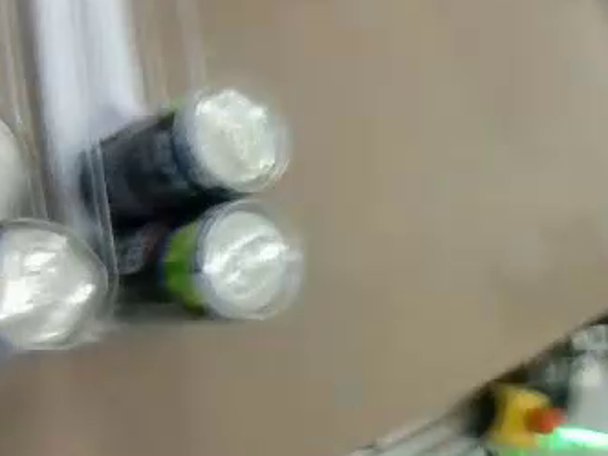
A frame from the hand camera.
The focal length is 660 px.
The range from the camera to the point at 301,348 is 0.499 m.
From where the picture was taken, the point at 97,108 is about 0.411 m away.
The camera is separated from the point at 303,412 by 0.491 m.
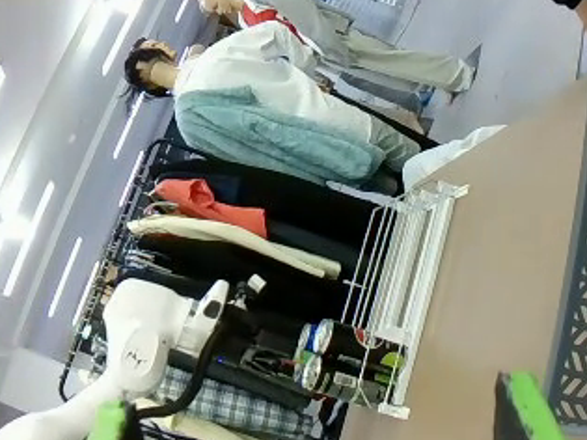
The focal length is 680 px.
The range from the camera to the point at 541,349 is 0.663 m.
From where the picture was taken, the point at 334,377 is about 1.043 m away.
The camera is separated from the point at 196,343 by 1.019 m.
